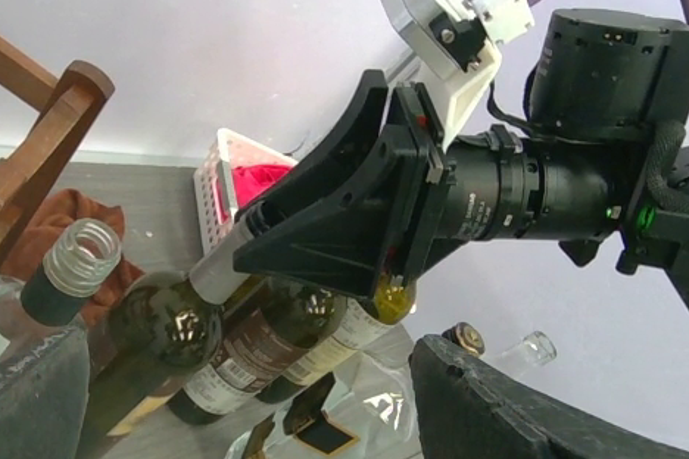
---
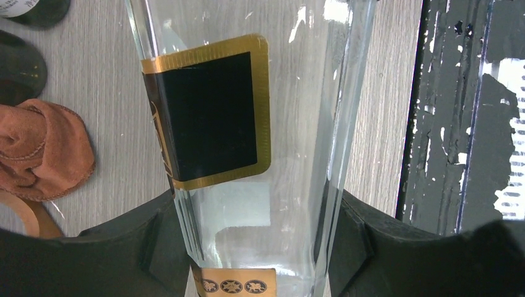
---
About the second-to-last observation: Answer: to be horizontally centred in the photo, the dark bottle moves right.
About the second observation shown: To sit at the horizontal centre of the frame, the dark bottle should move right.
